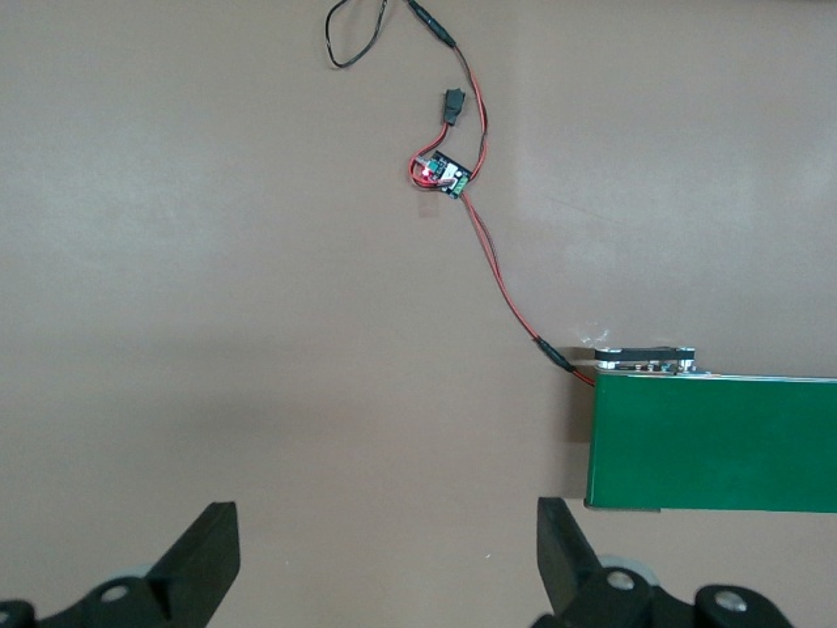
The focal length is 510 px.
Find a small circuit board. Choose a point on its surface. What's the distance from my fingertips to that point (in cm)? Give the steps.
Where the fingertips would meet: at (390, 511), depth ≈ 16.4 cm
Small circuit board: at (442, 170), depth ≈ 57.2 cm
Ahead = object depth - fingertip depth = 57.2 - 16.4 = 40.8 cm
Right of the fingertips ≈ 3.3 cm
Down from the fingertips ≈ -23.0 cm
Total distance = sqrt(ahead^2 + right^2 + down^2) = sqrt(40.8^2 + 3.3^2 + (-23.0)^2) = 47.0 cm
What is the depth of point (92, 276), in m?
0.59
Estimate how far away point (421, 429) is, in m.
0.61
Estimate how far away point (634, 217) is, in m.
0.59
